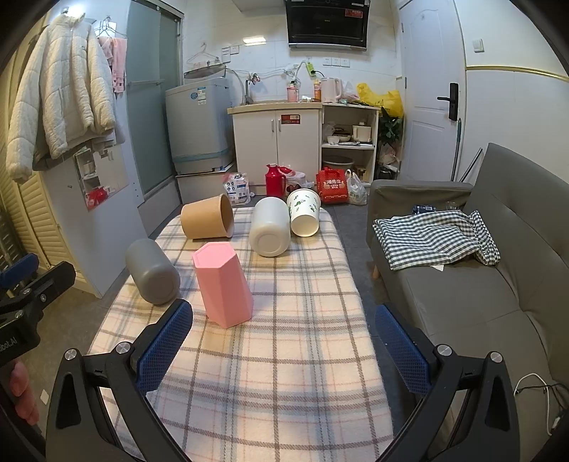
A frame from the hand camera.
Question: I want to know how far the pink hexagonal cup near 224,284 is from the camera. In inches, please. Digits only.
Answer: 9.1

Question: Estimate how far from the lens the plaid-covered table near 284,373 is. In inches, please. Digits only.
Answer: 8.2

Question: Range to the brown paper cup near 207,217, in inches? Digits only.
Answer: 15.3

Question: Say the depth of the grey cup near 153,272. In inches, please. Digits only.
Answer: 10.3

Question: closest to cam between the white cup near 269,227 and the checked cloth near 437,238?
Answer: white cup

